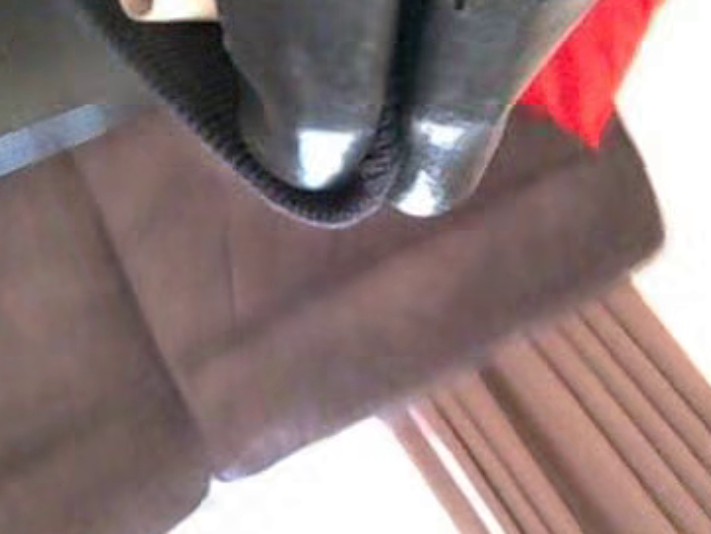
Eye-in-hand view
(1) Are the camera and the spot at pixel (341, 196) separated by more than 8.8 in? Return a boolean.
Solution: False
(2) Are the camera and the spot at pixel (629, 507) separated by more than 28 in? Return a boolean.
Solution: True
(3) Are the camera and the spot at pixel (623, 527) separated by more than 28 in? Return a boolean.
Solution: True
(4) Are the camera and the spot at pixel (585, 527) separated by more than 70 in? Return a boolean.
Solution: False
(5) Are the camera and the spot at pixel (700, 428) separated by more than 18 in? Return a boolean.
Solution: True
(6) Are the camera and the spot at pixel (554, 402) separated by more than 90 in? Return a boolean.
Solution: False
